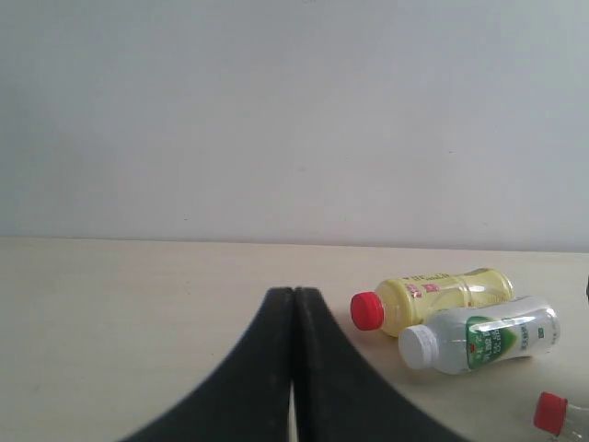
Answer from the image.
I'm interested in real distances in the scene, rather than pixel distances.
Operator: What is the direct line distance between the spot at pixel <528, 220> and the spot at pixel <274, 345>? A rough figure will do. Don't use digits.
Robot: eight hundred eighteen millimetres
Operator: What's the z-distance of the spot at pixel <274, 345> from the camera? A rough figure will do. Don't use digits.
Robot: eighty-six millimetres
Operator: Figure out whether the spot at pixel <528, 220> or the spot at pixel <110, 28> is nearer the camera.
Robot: the spot at pixel <110, 28>
